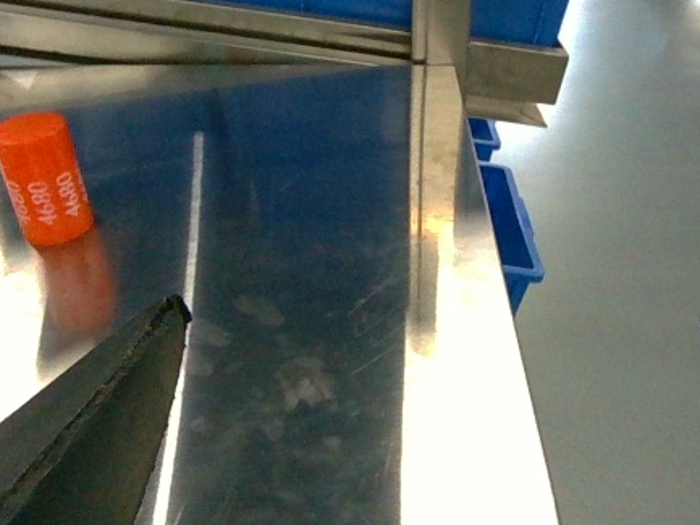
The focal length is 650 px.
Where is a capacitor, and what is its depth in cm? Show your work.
Position in the image: (34, 146)
Endpoints: (23, 115), (65, 242)
Apparent size = √((65 - 23)² + (242 - 115)²) = 134 px
Physical size ≈ 9.1 cm
Distance = focal length × physical size / apparent size = 650 × 9.1 / 134 = 44.1 cm
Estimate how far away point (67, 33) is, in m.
0.733
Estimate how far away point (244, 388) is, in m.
0.344
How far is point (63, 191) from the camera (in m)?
0.436
